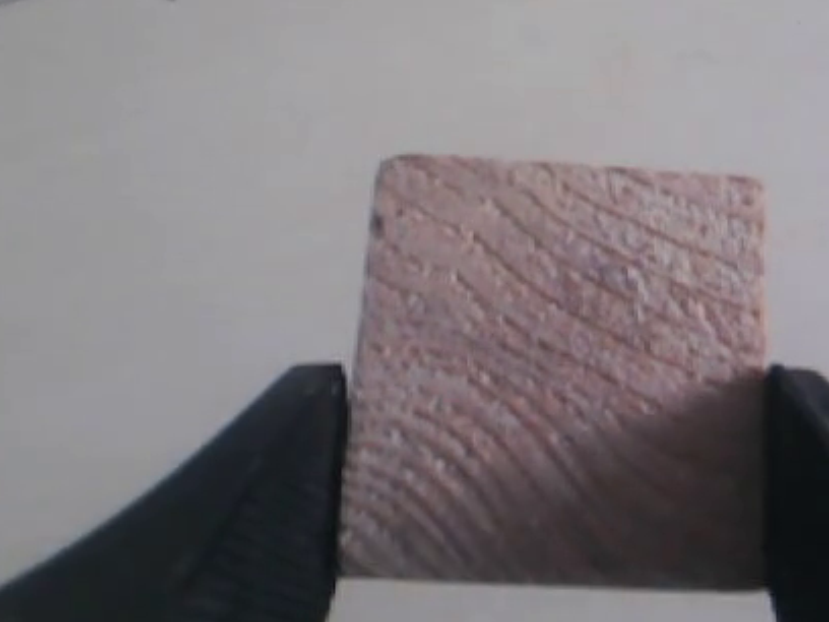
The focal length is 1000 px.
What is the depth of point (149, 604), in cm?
6.8
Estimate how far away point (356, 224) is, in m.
0.304
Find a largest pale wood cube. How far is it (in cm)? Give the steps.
Position in the image: (559, 366)
Endpoints: (550, 583), (563, 166)
Span in pixels = √((563 − 550)² + (583 − 166)²) = 417 px
True span ≈ 4.4 cm
Depth = focal length × true span / span in pixels = 1000 × 4.4 / 417 = 10.6 cm
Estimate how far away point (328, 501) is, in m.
0.106
